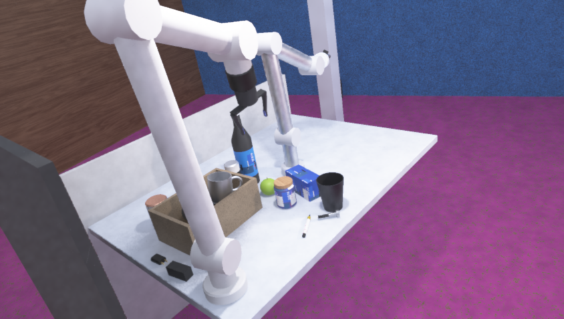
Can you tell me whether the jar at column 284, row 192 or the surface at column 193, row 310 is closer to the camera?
jar at column 284, row 192

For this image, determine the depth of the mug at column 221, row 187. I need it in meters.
1.26

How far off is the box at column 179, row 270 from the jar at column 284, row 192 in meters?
0.41

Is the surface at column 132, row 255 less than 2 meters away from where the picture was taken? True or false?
true

